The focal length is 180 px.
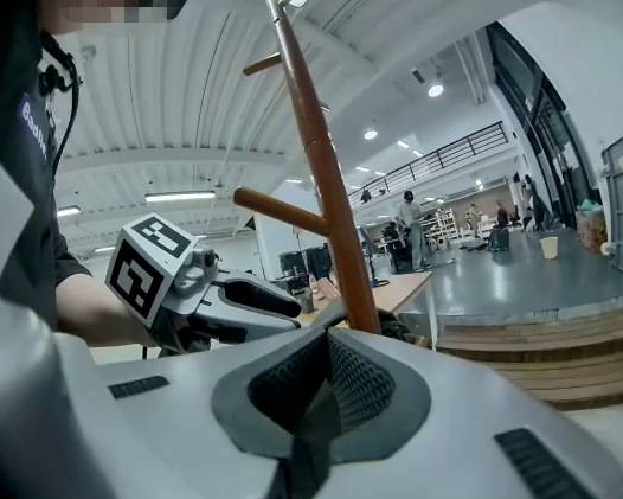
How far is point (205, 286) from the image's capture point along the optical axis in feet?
0.576

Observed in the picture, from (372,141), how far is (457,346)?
6.689 metres

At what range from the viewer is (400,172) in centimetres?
598.3

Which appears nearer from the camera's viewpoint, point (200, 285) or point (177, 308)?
point (177, 308)

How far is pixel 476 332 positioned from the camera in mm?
1005

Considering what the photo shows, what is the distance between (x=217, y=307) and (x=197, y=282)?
0.106 feet

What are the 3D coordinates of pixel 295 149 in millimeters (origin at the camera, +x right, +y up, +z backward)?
(-274, 1534, -2563)

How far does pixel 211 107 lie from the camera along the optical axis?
4.952 ft

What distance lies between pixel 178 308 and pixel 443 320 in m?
1.894

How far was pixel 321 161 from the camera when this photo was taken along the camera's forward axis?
0.166 m

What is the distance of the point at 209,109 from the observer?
1.528 metres

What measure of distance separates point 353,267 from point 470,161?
6998mm

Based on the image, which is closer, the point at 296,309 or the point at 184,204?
the point at 296,309

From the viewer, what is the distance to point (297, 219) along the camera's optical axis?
159 millimetres

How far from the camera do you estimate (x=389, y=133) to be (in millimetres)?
5359

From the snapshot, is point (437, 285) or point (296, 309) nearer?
point (296, 309)

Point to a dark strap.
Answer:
(307, 426)

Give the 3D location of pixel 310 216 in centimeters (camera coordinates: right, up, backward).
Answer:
(-0.1, 3.0, -16.2)
